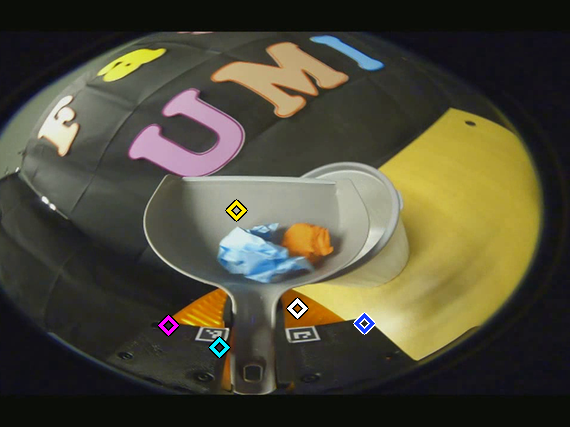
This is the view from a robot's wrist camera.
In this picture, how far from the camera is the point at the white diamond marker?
Roughly 9.8 cm.
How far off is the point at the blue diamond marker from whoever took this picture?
About 7.1 cm.
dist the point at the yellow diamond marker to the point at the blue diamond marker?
Estimated: 13.7 cm.
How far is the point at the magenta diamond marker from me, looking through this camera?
The point at the magenta diamond marker sits about 6.0 cm away.
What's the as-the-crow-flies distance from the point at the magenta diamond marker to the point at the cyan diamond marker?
2.9 cm or so.
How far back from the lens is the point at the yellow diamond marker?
Estimated at 16.2 cm.
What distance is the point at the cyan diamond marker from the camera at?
I'd say 5.3 cm.
